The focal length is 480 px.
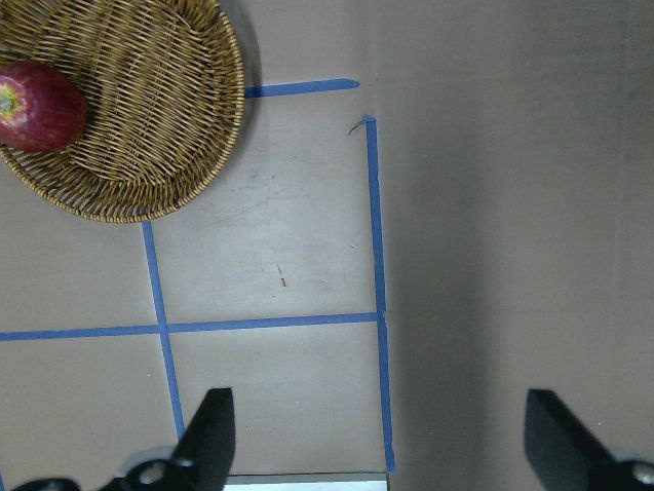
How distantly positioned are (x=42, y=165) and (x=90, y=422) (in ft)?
1.000

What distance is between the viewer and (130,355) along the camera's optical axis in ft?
1.788

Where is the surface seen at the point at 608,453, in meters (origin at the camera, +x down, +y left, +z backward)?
(0.046, -0.062, -0.103)

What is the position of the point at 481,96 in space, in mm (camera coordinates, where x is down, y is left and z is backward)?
(-141, -145, -449)

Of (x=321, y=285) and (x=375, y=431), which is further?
(x=375, y=431)

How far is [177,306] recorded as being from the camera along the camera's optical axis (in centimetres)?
52.6

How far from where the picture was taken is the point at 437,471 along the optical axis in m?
0.557

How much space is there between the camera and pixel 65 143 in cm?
44.3

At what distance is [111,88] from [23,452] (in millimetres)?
453

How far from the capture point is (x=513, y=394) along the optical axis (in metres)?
0.525

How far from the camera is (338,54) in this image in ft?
1.473

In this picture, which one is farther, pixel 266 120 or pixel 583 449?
pixel 266 120

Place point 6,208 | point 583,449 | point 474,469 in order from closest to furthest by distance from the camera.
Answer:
1. point 583,449
2. point 6,208
3. point 474,469

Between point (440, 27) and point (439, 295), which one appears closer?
point (440, 27)

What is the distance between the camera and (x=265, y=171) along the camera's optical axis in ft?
1.579

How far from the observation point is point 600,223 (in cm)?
47.1

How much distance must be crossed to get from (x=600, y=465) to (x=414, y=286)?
403mm

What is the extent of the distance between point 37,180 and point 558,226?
20.09 inches

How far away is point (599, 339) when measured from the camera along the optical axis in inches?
19.77

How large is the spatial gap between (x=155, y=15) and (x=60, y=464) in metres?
0.530

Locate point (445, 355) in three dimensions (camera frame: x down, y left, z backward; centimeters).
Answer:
(12.0, -12.8, -51.9)

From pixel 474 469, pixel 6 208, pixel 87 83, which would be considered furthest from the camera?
pixel 474 469

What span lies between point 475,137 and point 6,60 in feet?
1.474
